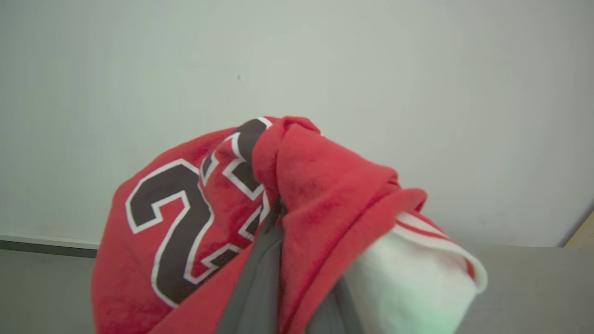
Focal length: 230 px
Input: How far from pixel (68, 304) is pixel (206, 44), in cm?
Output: 75.4 centimetres.
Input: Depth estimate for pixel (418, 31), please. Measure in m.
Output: 0.491 metres.
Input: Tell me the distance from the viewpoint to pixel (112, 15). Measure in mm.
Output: 438 millimetres.
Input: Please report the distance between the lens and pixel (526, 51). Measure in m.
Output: 0.520 metres.
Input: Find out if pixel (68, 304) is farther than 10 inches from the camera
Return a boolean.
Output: True
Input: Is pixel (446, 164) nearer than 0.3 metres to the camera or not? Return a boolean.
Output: False
